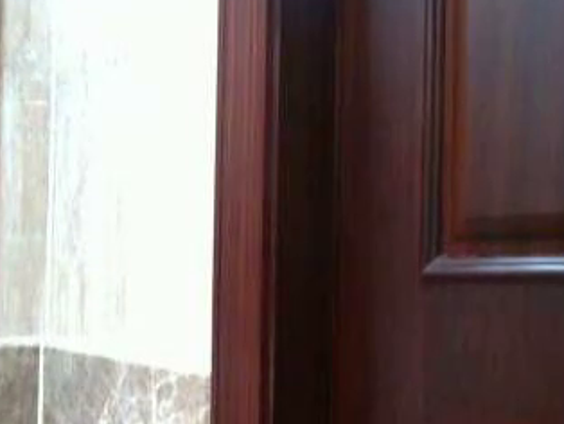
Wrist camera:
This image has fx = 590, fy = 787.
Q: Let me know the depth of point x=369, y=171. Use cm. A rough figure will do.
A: around 67 centimeters
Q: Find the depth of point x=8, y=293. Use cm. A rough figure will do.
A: around 88 centimeters
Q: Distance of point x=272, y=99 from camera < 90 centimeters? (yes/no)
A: yes
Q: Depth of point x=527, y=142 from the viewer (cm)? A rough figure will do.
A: around 55 centimeters
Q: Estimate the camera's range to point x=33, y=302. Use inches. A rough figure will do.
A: around 36 inches
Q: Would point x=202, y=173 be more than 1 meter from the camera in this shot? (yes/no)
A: no
